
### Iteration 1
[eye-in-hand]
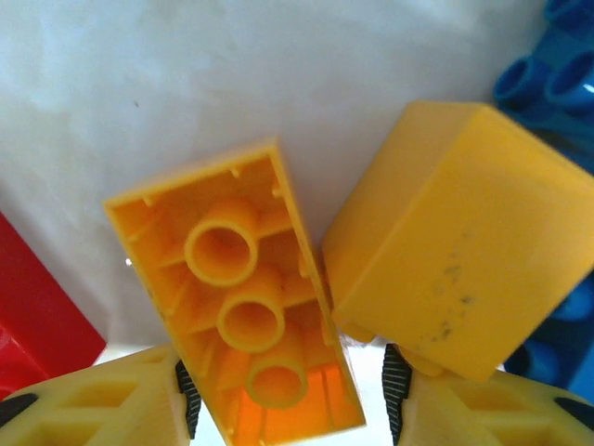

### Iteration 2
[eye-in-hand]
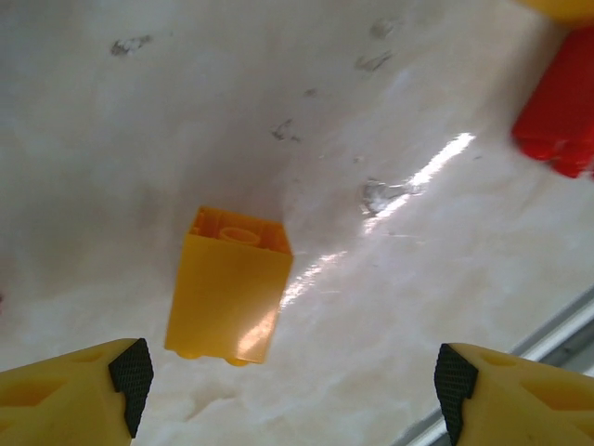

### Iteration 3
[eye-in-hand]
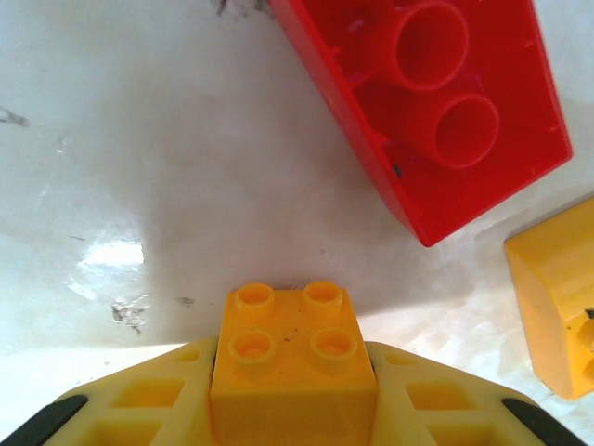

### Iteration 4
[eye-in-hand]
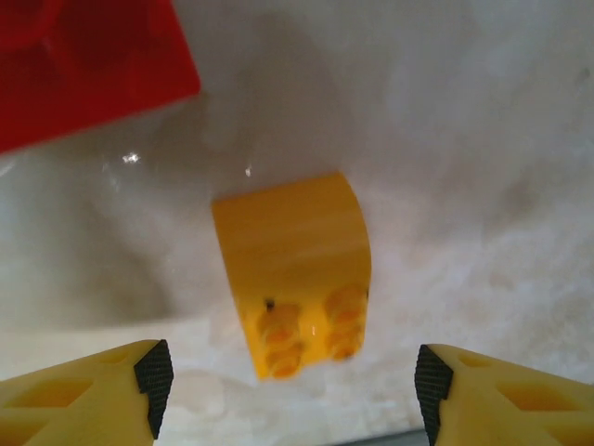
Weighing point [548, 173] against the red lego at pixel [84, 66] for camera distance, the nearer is the red lego at pixel [84, 66].
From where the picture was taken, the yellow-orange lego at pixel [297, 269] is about 3 in away.
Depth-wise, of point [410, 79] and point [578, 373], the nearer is point [410, 79].
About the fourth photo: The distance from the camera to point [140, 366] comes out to 3 in.
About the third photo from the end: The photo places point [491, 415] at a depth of 3 in.
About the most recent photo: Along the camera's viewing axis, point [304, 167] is 3 in out.
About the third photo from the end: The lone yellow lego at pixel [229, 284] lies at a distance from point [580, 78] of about 5 in.
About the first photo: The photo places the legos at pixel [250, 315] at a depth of 3 in.
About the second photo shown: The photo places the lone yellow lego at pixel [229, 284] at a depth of 4 in.
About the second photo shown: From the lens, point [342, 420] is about 7 in away.
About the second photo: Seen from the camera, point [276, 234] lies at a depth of 5 in.
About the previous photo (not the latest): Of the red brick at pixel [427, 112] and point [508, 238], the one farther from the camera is point [508, 238].
